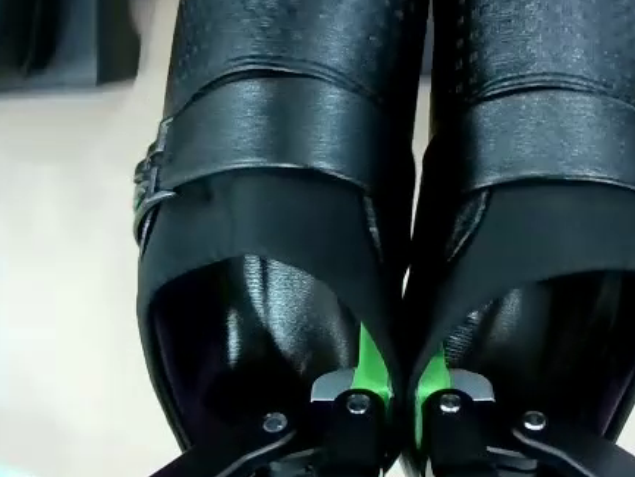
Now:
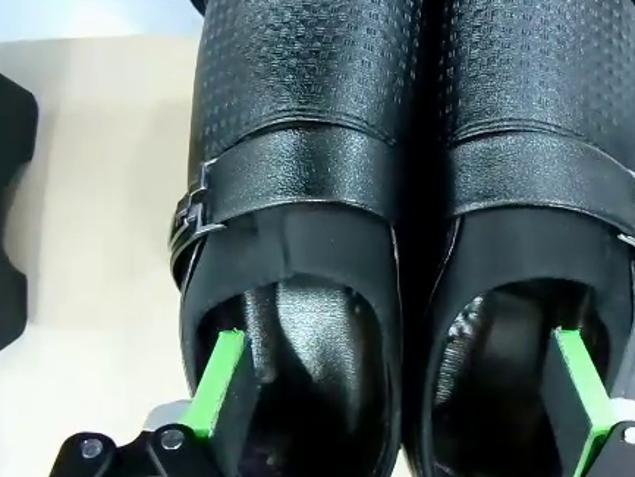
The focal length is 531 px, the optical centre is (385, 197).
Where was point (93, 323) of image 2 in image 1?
hidden
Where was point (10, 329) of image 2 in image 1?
[127, 73]
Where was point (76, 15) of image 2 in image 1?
out of view
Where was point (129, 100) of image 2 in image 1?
out of view
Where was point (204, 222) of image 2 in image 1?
moved
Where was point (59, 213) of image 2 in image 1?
out of view
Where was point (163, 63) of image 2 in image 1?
out of view
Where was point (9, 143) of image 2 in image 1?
out of view
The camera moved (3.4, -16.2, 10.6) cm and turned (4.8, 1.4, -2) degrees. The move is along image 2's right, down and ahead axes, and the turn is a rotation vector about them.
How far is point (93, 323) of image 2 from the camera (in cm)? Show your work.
Same point in image 1: hidden, so can't triangulate
Depth by eye ≈ 30.1 cm
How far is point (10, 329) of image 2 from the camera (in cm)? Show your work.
Same point in image 1: (127, 73)
Lens distortion: too large to triangulate
Depth by eye ≈ 28.3 cm
